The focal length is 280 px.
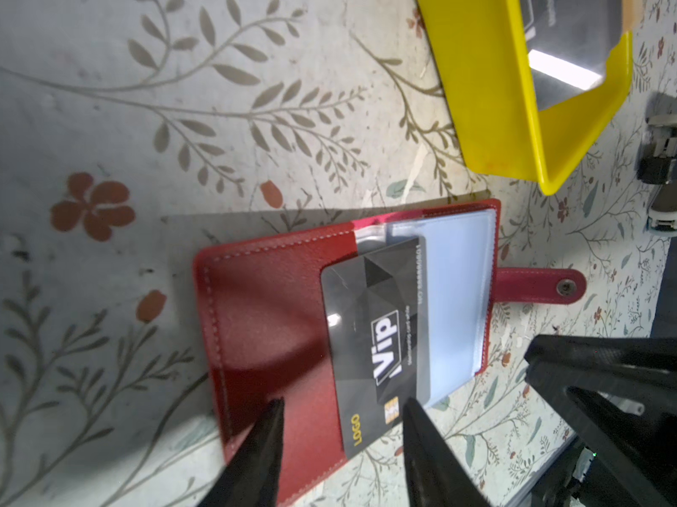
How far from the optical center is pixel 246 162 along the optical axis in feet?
0.30

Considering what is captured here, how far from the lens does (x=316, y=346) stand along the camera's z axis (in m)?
0.10

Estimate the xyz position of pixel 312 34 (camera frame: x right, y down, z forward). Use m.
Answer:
(-0.009, -0.069, 0.096)

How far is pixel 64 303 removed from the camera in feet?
0.25

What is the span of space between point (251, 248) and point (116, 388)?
55 mm

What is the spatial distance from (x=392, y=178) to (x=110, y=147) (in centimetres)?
9.7

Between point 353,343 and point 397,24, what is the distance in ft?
0.39

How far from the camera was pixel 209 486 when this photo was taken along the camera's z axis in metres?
0.10

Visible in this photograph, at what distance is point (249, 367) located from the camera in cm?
9.3

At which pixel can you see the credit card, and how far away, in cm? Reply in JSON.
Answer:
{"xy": [378, 328], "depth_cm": 11.4}

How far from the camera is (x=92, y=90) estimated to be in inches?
2.79

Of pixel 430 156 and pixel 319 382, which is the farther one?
pixel 430 156

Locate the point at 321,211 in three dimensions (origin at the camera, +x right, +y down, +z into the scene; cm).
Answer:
(-0.7, -1.5, 11.0)

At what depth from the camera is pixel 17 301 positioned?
0.07 meters

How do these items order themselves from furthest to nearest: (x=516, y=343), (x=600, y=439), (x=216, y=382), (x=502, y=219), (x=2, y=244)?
(x=516, y=343) > (x=502, y=219) > (x=600, y=439) > (x=216, y=382) > (x=2, y=244)

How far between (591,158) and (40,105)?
32.1 cm

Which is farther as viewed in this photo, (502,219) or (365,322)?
(502,219)

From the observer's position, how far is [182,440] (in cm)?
9.7
